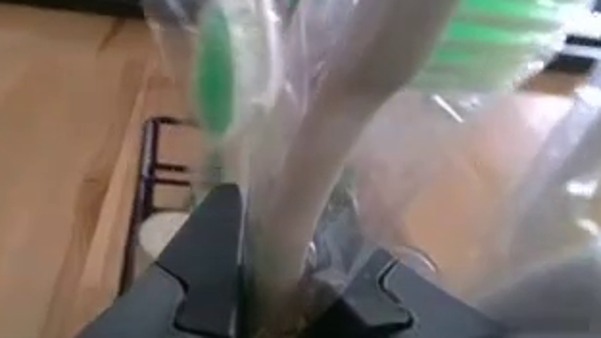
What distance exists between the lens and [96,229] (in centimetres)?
32.0

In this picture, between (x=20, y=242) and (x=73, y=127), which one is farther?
(x=73, y=127)

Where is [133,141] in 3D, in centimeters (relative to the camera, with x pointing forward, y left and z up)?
(39.4, 10.9, 1.8)

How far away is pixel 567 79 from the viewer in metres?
0.601

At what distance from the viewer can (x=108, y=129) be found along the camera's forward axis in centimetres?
39.8

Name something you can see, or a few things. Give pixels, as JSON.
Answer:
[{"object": "wrapped toothbrush", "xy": [383, 83]}]

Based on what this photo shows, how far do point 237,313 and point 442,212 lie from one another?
334 millimetres

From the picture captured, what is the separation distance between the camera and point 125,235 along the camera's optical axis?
1.059ft

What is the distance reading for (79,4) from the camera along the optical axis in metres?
0.537

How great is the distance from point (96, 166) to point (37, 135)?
0.164 ft

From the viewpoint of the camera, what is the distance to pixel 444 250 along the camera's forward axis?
362mm

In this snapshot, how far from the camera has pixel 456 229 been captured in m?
0.378

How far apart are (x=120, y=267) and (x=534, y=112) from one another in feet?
1.216

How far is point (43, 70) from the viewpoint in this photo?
1.453 feet

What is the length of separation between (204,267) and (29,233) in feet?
0.884

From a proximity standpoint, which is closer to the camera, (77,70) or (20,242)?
(20,242)

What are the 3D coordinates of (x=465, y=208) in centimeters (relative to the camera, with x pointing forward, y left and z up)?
(39.9, -9.7, -2.2)
